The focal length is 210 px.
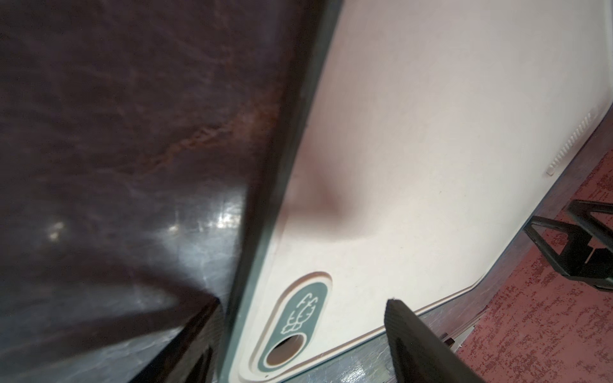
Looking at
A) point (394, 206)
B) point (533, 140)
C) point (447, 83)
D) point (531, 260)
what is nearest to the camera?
point (447, 83)

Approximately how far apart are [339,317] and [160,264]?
0.376 ft

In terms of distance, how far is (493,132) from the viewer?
12.0cm

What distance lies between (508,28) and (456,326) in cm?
60.0

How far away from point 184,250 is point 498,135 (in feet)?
0.56

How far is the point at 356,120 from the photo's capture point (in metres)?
0.07

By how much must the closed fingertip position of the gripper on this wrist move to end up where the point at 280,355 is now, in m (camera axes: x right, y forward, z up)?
(-0.015, 0.032, -0.042)

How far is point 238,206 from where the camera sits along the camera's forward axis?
7.7 centimetres

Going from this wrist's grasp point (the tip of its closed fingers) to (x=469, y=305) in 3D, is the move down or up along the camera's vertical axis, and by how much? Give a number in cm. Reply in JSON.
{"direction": "down", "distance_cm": 17.7}

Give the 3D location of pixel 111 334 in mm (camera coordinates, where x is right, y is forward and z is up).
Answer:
(-68, 76, -48)

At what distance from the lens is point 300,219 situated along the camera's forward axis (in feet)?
0.28

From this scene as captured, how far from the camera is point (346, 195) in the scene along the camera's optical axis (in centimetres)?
9.2

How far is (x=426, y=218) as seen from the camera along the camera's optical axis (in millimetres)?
130

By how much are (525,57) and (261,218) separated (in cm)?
14.1

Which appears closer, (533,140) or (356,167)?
(356,167)

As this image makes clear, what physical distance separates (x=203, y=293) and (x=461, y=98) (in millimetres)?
132

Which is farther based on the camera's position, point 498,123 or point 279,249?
point 498,123

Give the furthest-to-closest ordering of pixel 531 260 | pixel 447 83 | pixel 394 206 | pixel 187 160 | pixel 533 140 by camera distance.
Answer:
pixel 531 260
pixel 533 140
pixel 394 206
pixel 447 83
pixel 187 160

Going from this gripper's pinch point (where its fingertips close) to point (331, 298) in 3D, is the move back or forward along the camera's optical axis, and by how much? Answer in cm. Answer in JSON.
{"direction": "forward", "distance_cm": 3.1}

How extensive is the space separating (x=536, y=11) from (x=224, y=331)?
190mm

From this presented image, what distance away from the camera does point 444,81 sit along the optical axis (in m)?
0.08

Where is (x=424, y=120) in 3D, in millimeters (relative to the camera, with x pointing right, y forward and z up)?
(48, 87, 26)

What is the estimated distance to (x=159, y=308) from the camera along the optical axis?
0.08 metres

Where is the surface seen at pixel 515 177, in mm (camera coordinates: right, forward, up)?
(175, 178, 9)

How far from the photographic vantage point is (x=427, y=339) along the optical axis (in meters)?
0.07

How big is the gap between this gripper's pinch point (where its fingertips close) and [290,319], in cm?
2.7

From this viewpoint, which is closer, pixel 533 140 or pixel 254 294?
pixel 254 294
